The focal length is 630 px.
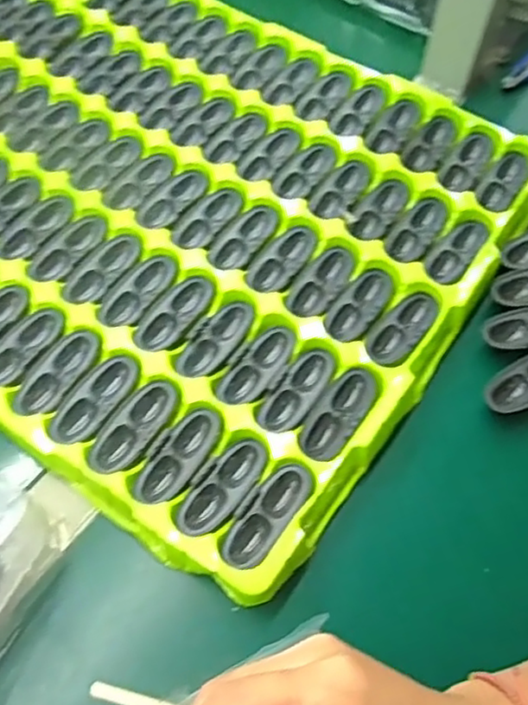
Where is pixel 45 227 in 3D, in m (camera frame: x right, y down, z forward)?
(-0.154, -0.087, 0.457)

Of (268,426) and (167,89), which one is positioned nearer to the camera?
(268,426)

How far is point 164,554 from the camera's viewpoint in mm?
343

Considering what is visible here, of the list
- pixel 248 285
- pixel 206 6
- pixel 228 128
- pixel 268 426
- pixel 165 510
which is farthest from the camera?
pixel 206 6

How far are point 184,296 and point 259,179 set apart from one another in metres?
0.118

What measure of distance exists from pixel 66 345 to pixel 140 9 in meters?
0.333

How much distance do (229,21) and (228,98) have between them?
0.289ft

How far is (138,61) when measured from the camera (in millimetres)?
542

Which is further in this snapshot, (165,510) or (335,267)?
(335,267)

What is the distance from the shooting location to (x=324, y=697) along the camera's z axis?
22.3 cm

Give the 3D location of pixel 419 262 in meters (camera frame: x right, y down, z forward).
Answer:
(0.105, -0.059, 0.434)

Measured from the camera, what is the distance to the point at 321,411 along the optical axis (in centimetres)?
38.2

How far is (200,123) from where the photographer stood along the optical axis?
51.0cm

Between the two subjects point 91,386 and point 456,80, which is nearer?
point 91,386

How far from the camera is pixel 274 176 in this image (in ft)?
1.571

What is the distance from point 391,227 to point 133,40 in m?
0.271

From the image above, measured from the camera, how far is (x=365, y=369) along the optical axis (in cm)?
39.2

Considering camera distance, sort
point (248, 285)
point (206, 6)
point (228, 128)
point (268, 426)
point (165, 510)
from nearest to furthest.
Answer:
point (165, 510)
point (268, 426)
point (248, 285)
point (228, 128)
point (206, 6)

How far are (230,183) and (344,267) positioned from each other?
10.5 cm

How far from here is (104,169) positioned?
481 mm

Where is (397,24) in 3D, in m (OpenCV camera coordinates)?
(0.120, -0.293, 0.600)

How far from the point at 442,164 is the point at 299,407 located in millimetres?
231

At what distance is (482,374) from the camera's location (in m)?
0.407
